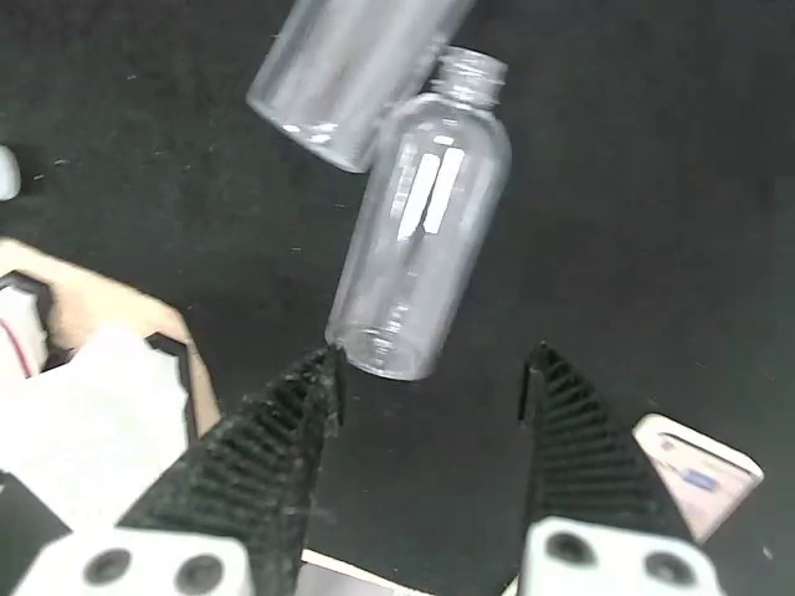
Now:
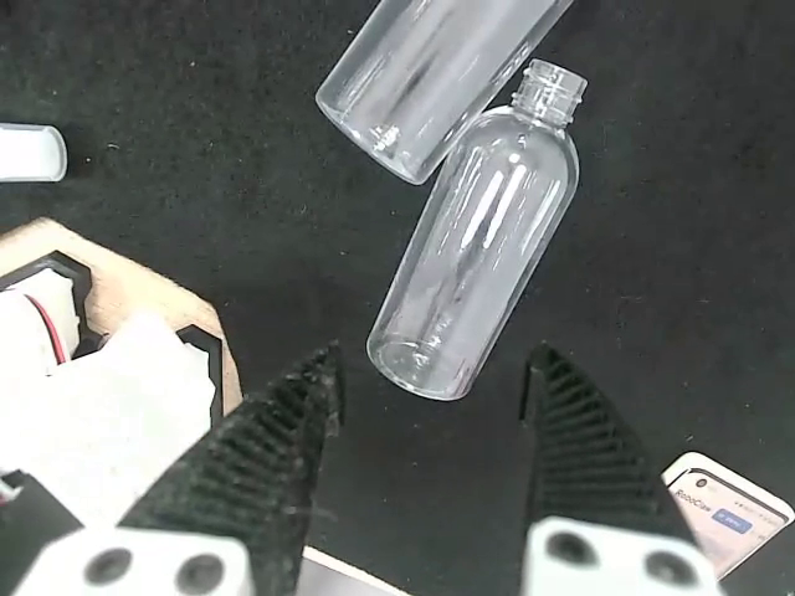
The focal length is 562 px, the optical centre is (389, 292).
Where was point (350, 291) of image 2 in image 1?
[307, 285]
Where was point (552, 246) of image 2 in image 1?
[495, 226]
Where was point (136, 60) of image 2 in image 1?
[77, 78]
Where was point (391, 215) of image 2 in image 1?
[339, 208]
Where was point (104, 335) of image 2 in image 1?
[70, 350]
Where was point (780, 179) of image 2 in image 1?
[703, 144]
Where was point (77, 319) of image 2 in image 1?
[43, 334]
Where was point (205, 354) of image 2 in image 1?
[174, 359]
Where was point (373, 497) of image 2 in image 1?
[351, 489]
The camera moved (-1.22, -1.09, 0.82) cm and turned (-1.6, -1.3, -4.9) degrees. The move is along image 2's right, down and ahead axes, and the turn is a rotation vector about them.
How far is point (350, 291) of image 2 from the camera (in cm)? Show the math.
In image 1: (307, 285)
Lens distortion: small
With the camera's turn undone = (307, 285) rotated by (1.6, 1.3, 4.9) degrees = (321, 263)
Shift in x = 321 - 350 = -29 px
Pixels from centre = 321 - 389 = -68 px
Depth = (focal length * move right - pixels from centre * move ahead) / shift = (562 * (-1.22) - (-68) * 0.82) / (-29) = (-685.64 - (-55.76)) / (-29) = -629.88 / (-29) = 21.7 cm
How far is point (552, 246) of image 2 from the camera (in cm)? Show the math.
In image 1: (495, 226)
Lens distortion: small
With the camera's turn undone = (495, 226) rotated by (1.6, 1.3, 4.9) degrees = (515, 220)
Shift in x = 515 - 552 = -37 px
Pixels from centre = 515 - 389 = 126 px
Depth = (focal length * move right - pixels from centre * move ahead) / shift = (562 * (-1.22) - 126 * 0.82) / (-37) = (-685.64 - 103.32) / (-37) = -788.96 / (-37) = 21.3 cm
